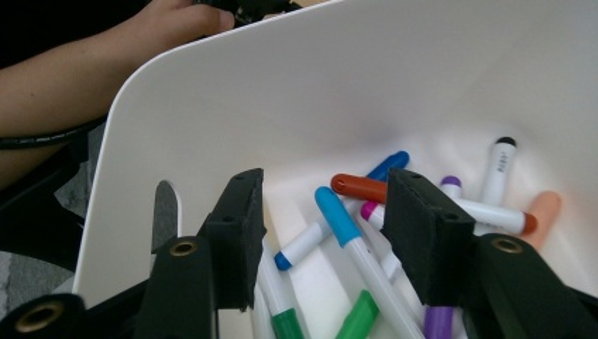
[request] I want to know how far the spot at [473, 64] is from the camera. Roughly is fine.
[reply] ~20 centimetres
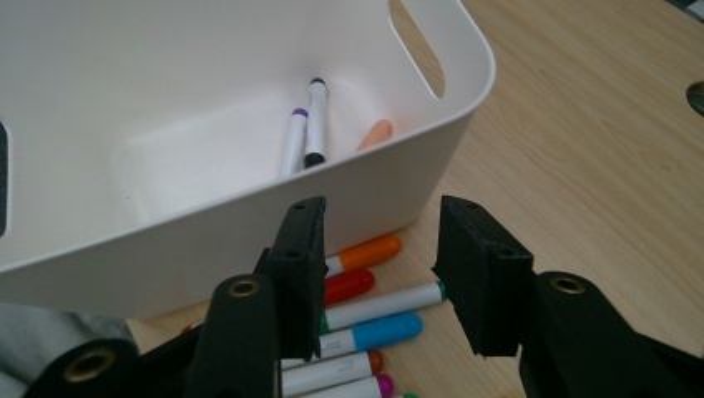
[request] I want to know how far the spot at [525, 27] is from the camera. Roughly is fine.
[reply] ~37 centimetres
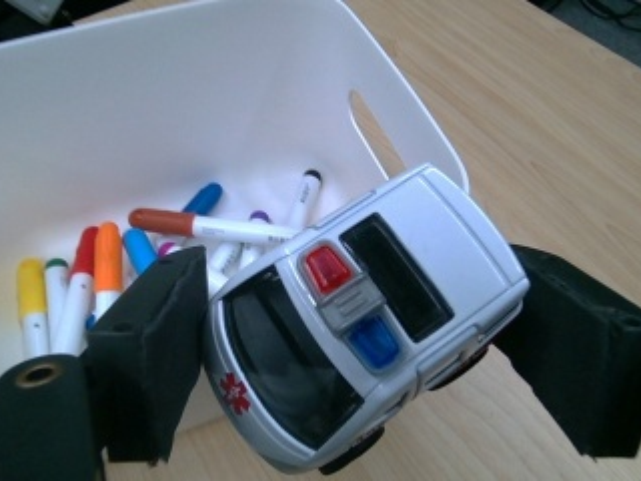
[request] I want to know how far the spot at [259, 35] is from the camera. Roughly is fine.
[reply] ~26 centimetres
